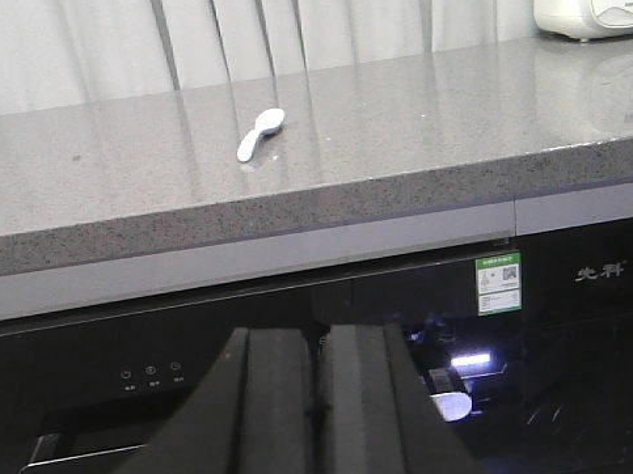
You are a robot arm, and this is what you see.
Pixel (x=541, y=197) has a depth from the camera of 24.8 inches.
Between pixel (x=443, y=165) and pixel (x=519, y=18), the one that comes first in depth is pixel (x=443, y=165).
The camera's distance to pixel (x=33, y=439) comes out to 26.5 inches.
The camera's distance to pixel (x=308, y=280) comes out to 25.2 inches.
Relative to the camera, pixel (x=210, y=261) sits at a depth of 24.8 inches.
The distance from pixel (x=443, y=165) to pixel (x=33, y=439) is 19.5 inches.
